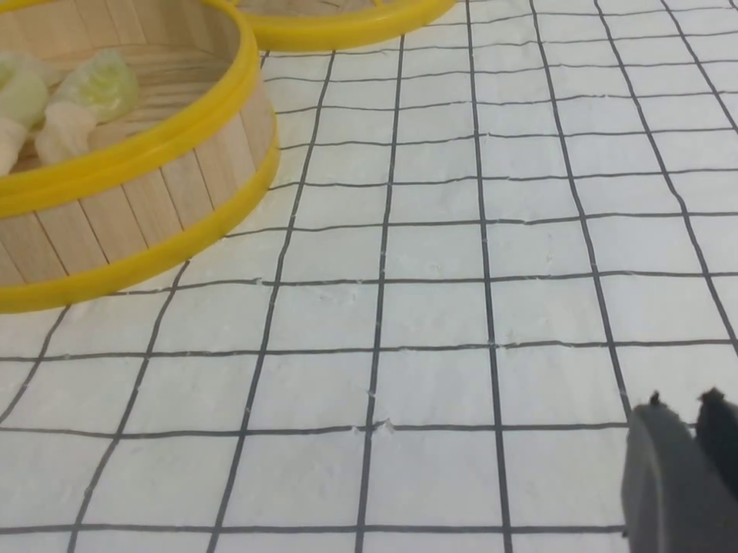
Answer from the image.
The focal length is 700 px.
the steamer @ (97, 223)/pixel (606, 472) closer to camera = Pixel (606, 472)
depth at pixel (140, 509) = 25.1 cm
camera-to-pixel (364, 237) distance = 34.7 cm
pixel (606, 472) distance from the steamer @ (97, 223) = 23.4 cm
pixel (115, 400) depth value = 29.0 cm
